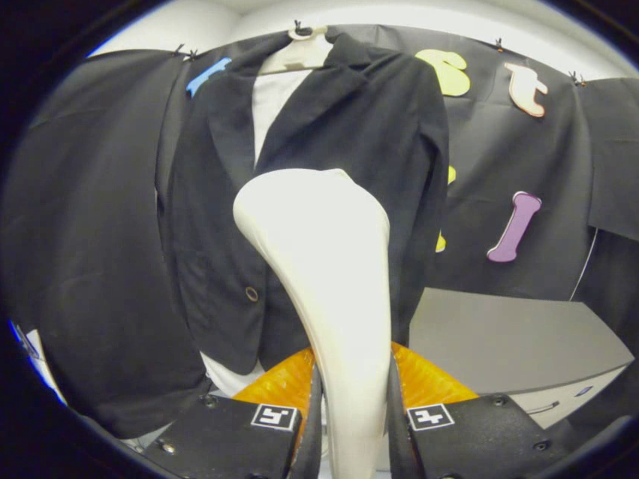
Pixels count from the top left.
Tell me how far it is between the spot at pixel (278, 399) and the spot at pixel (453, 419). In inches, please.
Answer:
Approximately 2.7 inches
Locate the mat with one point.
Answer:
Not in this picture
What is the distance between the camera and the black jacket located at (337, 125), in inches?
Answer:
Approximately 9.6 inches
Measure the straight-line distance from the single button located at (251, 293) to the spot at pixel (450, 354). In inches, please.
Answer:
Approximately 11.2 inches
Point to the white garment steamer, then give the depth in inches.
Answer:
(322, 275), 4.6 inches
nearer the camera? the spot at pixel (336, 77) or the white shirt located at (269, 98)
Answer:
The spot at pixel (336, 77)
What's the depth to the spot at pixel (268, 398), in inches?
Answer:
Approximately 3.0 inches
